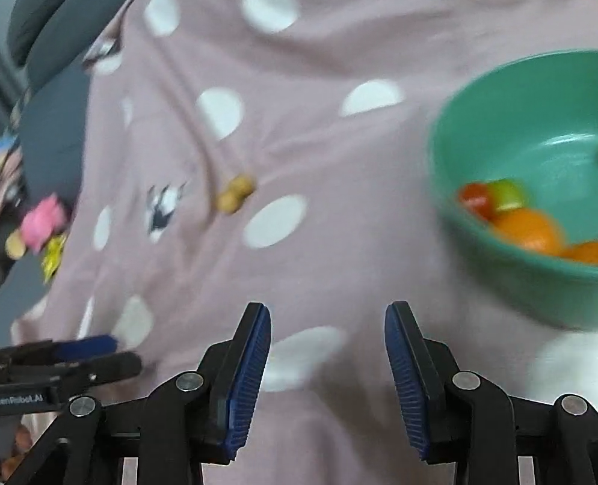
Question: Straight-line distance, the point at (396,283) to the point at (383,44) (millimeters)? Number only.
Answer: 299

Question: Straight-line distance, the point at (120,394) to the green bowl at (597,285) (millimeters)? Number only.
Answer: 320

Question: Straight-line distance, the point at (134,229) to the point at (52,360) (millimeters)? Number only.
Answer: 259

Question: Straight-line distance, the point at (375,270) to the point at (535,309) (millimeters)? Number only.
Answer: 116

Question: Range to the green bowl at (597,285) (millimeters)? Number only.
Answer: 105

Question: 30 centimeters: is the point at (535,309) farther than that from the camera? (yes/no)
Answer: No

